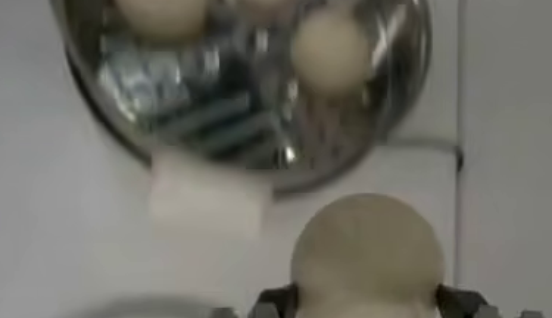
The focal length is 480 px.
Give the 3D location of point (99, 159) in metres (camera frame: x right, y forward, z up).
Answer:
(-0.176, 0.518, -0.002)

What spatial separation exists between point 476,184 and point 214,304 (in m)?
0.356

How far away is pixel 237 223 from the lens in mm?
520

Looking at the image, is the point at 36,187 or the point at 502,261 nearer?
the point at 36,187

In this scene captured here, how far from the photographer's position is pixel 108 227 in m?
0.499

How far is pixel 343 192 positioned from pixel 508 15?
0.396 metres

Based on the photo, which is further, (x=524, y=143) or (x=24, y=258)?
(x=524, y=143)

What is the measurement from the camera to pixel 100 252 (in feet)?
1.611

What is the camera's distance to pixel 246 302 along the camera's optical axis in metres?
0.502

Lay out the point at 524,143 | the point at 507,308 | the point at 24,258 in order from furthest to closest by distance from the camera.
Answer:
the point at 524,143 > the point at 507,308 > the point at 24,258

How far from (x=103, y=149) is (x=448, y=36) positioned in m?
0.474

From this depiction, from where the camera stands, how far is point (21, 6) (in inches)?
21.73

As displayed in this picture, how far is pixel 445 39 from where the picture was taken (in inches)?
26.22

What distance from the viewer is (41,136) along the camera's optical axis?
1.689 ft

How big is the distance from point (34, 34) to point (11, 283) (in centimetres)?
25.4

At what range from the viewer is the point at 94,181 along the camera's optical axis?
0.510 m

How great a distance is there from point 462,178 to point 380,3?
11.00 inches

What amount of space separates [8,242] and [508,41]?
2.203 feet

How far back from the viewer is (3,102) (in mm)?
518

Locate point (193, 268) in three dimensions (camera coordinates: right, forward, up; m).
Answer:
(-0.082, 0.502, -0.112)

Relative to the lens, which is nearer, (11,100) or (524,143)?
(11,100)

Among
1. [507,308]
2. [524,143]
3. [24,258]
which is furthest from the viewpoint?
[524,143]

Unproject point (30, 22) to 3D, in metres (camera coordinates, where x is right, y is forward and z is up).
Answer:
(-0.252, 0.548, 0.140)
